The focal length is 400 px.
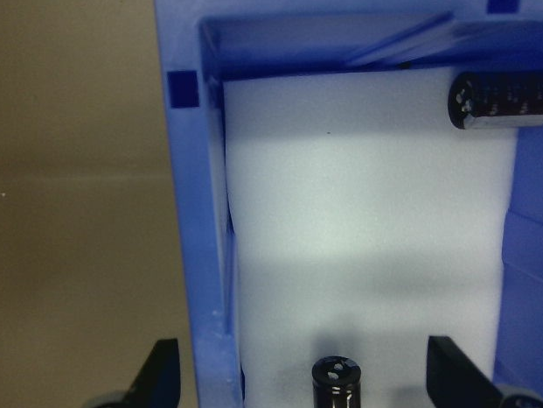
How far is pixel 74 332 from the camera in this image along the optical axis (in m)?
0.269

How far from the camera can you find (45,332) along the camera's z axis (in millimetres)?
268

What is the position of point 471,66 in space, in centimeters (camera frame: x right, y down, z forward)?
(12.1, -8.3, 24.3)

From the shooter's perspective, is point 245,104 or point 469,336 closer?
point 245,104

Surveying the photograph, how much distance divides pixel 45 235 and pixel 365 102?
0.214 meters

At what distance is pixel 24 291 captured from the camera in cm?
26.0

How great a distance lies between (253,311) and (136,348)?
8.6 centimetres

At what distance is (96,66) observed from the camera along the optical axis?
232 mm

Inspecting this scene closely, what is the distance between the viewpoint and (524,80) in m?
0.222

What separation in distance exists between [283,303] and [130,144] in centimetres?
13.8

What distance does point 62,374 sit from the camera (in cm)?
27.6

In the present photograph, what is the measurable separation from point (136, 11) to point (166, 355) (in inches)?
7.43

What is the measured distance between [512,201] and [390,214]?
83mm

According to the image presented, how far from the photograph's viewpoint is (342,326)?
0.270 m

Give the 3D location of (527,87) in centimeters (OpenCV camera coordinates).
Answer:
(14.2, -6.5, 22.2)

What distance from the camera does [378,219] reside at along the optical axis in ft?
0.855

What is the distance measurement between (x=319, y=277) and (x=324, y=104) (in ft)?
0.359

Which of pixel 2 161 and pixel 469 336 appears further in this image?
pixel 469 336

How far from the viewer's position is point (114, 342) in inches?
10.78

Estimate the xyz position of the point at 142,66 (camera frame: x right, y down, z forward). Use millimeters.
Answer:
(-74, -79, 234)

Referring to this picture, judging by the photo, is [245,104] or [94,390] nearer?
[245,104]
